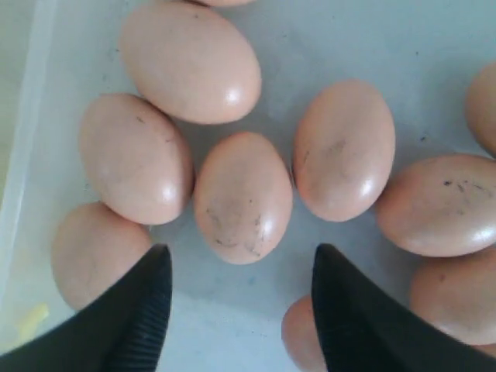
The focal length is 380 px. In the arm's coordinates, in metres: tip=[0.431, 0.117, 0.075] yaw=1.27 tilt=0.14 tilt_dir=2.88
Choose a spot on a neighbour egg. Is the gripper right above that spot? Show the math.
Neighbour egg: at (436, 208)
Where the gripper would land: (244, 235)
Offset right in the picture ≈ 0.075 m
Offset up in the picture ≈ 0.012 m
Picture right, in the arm's axes = (cos(yaw), sin(yaw)) = (cos(1.27), sin(1.27)) = (0.296, 0.955)
Picture up, in the arm's axes = (-sin(yaw), cos(yaw)) = (-0.955, 0.296)
Move = offset right × picture right + offset up × picture up = 0.075 × (0.296, 0.955) + 0.012 × (-0.955, 0.296) = (0.011, 0.075) m
New position = tip + move = (0.431, 0.117) + (0.011, 0.075) = (0.442, 0.192) m
Length of the move = √(0.011² + 0.075²) = 0.076 m
Lined up (within 0.02 m)? 0.076 ≥ 0.02, so no
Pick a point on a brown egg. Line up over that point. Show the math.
Brown egg: at (243, 193)
Where the gripper would land: (244, 235)
Offset right in the picture ≈ -0.001 m
Offset up in the picture ≈ 0.016 m
Picture right, in the arm's axes = (cos(yaw), sin(yaw)) = (cos(1.27), sin(1.27)) = (0.296, 0.955)
Picture up, in the arm's axes = (-sin(yaw), cos(yaw)) = (-0.955, 0.296)
Move = offset right × picture right + offset up × picture up = -0.001 × (0.296, 0.955) + 0.016 × (-0.955, 0.296) = (-0.016, 0.004) m
New position = tip + move = (0.431, 0.117) + (-0.016, 0.004) = (0.415, 0.121) m
Length of the move = √((-0.016)² + 0.004²) = 0.016 m
Lined up before moving (within 0.02 m)? 0.016 < 0.02, so yes
